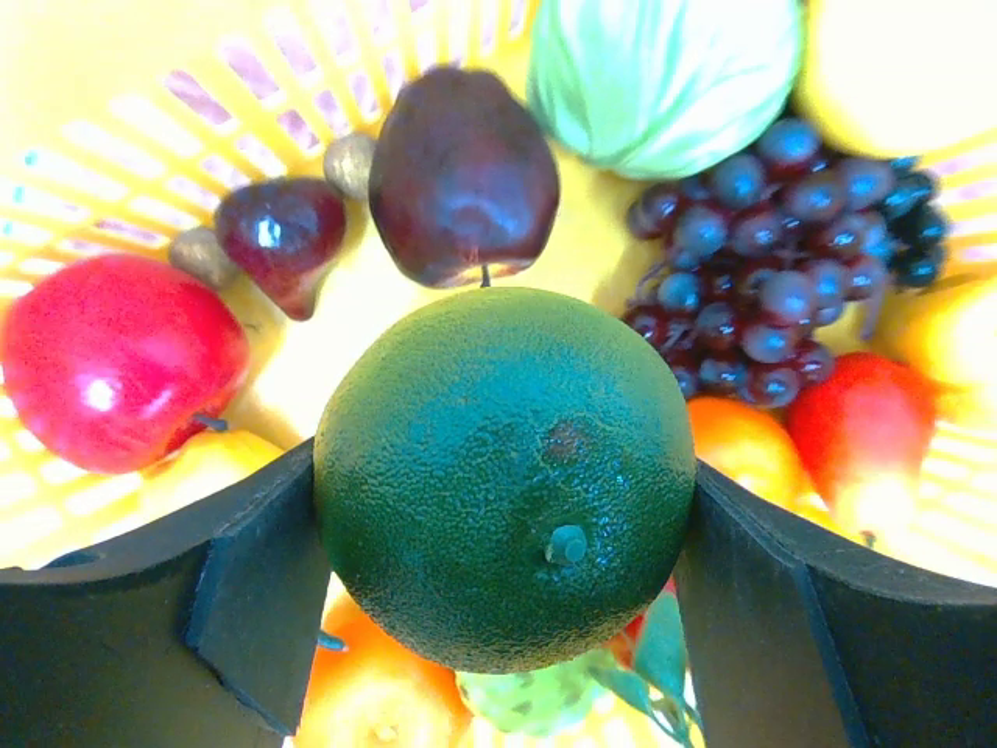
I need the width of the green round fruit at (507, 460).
I'd put it at 7.0 cm.

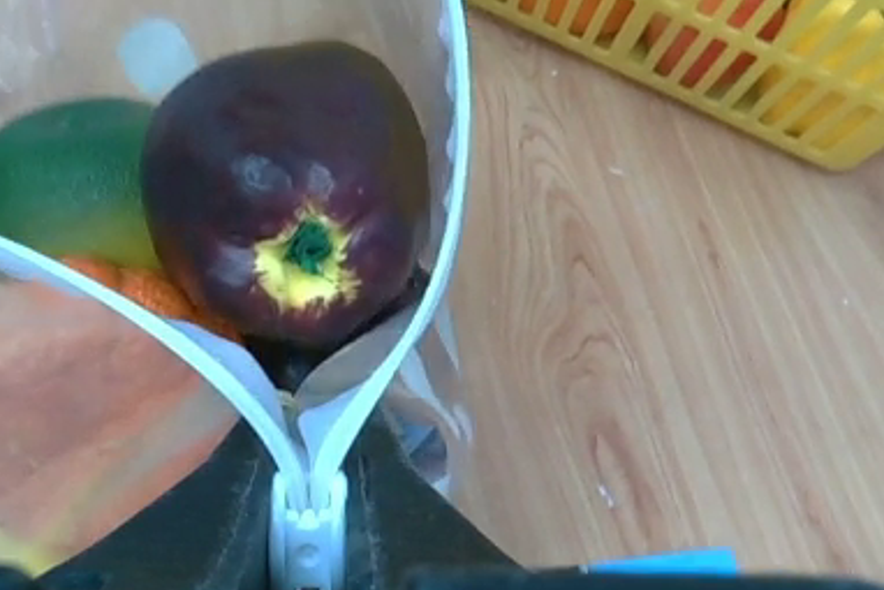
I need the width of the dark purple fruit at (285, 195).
I'd put it at 6.7 cm.

